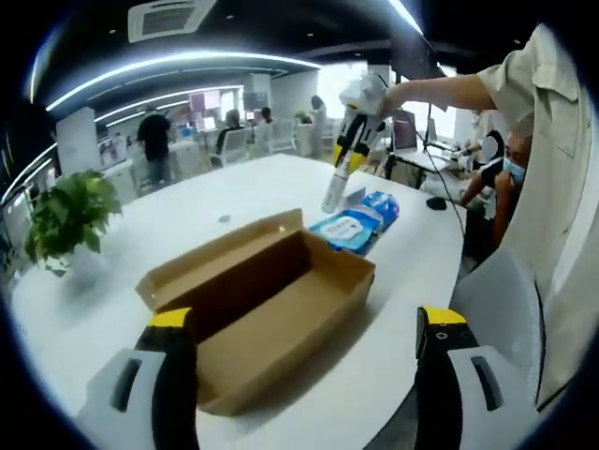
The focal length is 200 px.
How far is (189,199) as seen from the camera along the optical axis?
2.287 feet

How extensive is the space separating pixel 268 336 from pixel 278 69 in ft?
21.883

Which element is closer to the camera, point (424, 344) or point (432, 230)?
point (424, 344)

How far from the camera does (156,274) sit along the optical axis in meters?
0.305

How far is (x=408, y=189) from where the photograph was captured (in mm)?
776

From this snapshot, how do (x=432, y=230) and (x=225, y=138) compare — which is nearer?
(x=432, y=230)

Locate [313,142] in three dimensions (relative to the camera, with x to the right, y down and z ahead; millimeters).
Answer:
(122, -1605, 3743)

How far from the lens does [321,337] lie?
0.224 m

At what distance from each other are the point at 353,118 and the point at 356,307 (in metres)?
0.347

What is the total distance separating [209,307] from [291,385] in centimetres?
16.5

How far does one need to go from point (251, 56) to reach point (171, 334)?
5.164 metres

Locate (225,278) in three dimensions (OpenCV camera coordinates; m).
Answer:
(-0.121, 0.082, 0.268)

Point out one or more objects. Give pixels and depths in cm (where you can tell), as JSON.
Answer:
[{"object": "potted plant", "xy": [66, 215]}, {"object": "blue wipes pack", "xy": [354, 225], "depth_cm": 46.5}, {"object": "beige short-sleeved shirt", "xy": [552, 141]}]

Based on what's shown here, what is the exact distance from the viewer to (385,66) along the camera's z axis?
3476 millimetres

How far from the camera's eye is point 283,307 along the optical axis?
0.311 m

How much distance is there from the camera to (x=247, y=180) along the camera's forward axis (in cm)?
85.5

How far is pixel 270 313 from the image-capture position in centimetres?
30.1

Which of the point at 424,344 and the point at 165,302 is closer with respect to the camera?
the point at 424,344
